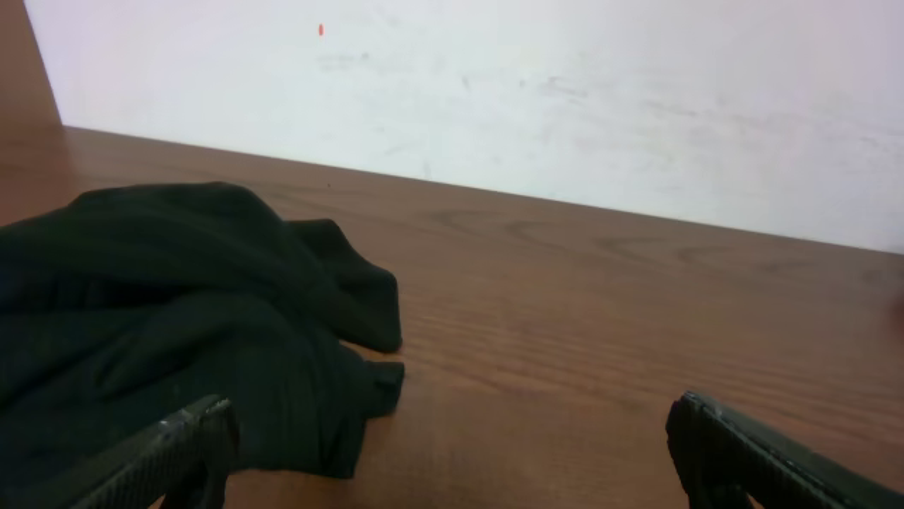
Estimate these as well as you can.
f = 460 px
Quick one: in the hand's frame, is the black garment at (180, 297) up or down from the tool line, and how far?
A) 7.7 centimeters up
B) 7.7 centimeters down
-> B) 7.7 centimeters down
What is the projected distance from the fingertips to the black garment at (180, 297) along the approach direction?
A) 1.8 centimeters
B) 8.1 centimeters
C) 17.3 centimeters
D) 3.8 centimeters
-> C) 17.3 centimeters
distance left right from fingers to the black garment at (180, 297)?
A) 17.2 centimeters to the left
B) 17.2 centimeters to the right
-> A) 17.2 centimeters to the left
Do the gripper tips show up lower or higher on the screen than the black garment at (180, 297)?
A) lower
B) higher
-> A) lower
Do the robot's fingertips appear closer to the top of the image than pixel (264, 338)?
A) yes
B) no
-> B) no
